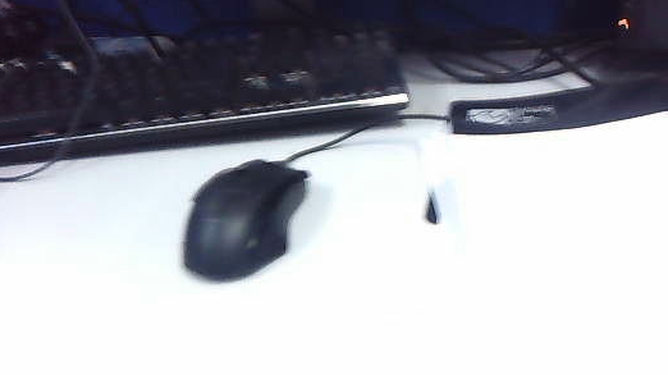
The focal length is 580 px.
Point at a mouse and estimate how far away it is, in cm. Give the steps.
Location: (246, 205)
Edges: (193, 203), (286, 234)
Size in pixels = √((286 − 193)² + (234 − 203)²) = 98 px
Real size ≈ 6.0 cm
Distance from the camera = focal length × real size / size in pixels = 580 × 6.0 / 98 = 35.5 cm
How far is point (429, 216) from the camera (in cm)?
39.3
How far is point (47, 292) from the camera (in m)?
0.346
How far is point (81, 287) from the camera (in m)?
0.349
